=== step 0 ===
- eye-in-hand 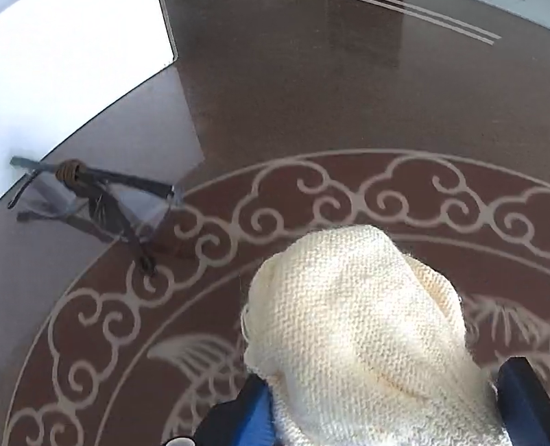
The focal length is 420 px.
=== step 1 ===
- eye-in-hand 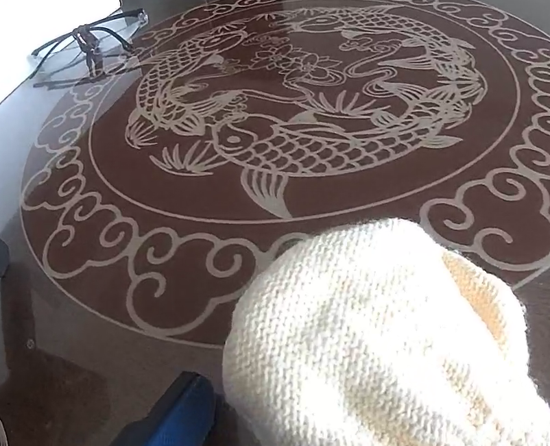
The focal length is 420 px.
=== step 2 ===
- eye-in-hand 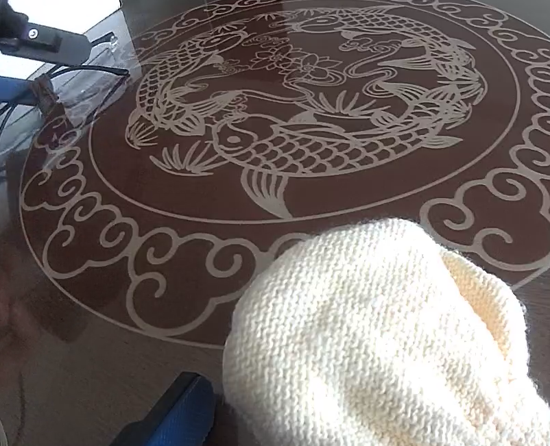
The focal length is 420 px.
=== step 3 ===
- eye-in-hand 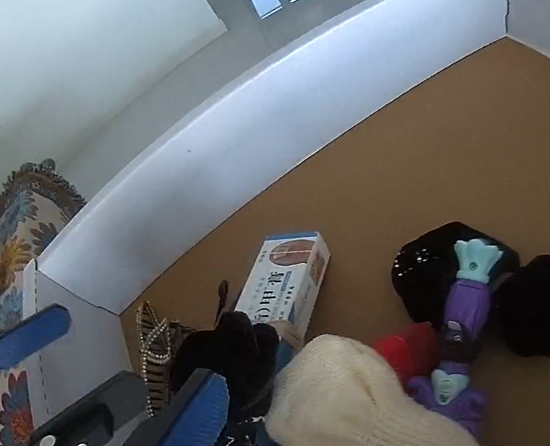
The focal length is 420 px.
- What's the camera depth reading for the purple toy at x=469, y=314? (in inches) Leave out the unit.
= 6.7
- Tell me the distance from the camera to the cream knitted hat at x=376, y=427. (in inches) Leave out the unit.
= 5.7
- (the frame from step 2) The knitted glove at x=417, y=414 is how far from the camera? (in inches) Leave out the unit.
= 2.8
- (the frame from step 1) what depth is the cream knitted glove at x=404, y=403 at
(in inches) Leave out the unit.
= 2.9
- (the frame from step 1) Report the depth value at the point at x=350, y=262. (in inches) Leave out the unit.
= 3.5
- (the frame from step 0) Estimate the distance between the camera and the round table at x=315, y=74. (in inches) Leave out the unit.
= 9.3
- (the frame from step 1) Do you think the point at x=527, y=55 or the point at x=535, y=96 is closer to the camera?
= point at x=535, y=96
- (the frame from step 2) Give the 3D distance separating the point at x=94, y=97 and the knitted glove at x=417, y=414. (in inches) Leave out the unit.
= 11.2
